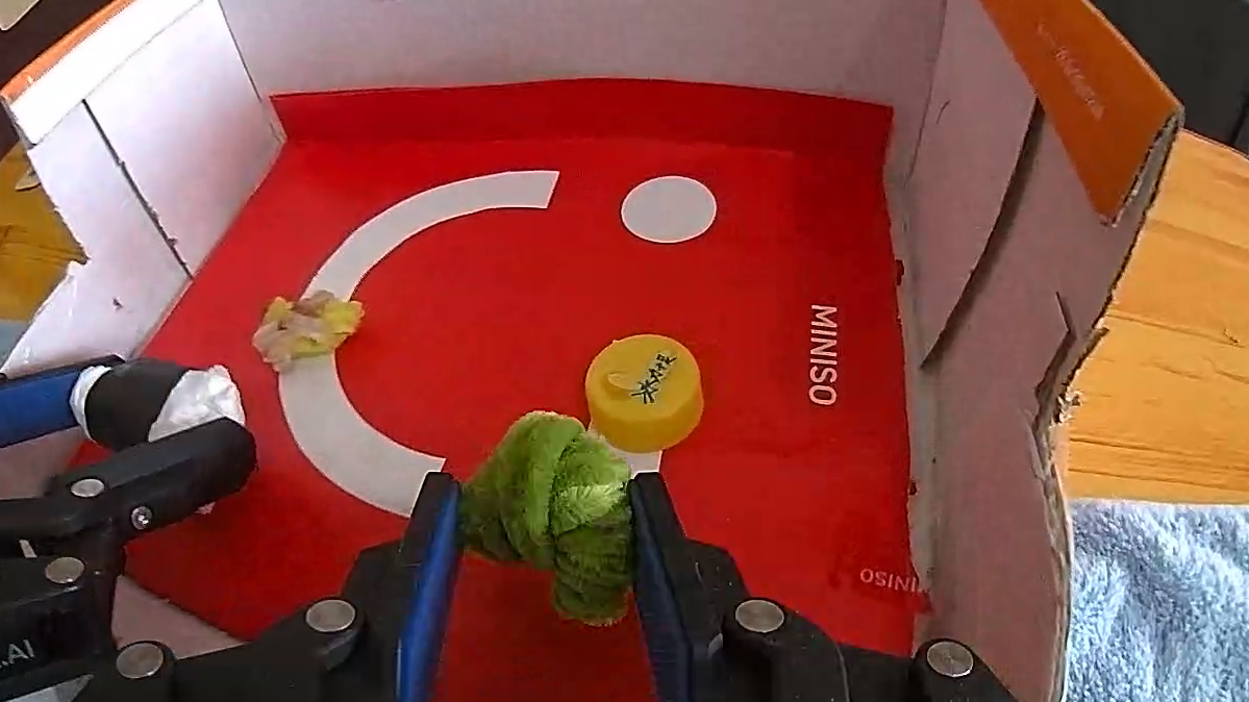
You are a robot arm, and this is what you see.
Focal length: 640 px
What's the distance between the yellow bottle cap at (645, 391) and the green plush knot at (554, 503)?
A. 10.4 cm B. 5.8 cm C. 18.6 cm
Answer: B. 5.8 cm
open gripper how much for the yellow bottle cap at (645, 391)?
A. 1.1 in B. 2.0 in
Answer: A. 1.1 in
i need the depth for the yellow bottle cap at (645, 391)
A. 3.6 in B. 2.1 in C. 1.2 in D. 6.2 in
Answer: D. 6.2 in
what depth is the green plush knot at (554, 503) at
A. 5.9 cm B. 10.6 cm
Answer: B. 10.6 cm
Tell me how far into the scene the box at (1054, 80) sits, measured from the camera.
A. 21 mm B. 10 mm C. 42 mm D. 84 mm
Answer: D. 84 mm
